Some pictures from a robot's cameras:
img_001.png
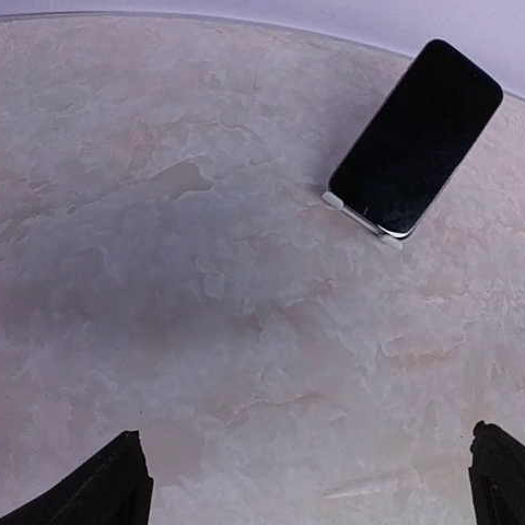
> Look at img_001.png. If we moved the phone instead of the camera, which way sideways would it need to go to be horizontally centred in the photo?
Left
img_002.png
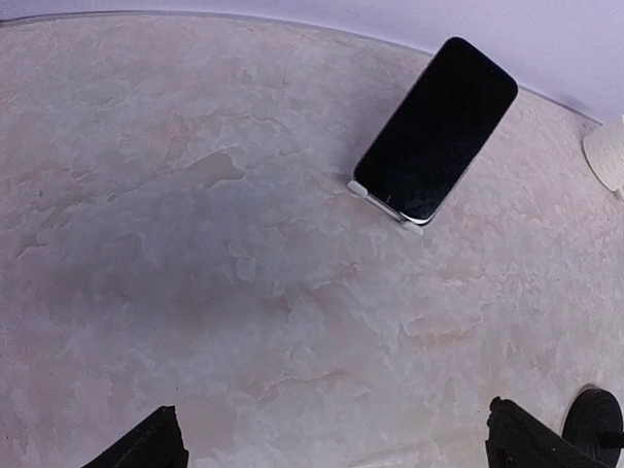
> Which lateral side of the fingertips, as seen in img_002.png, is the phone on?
Right
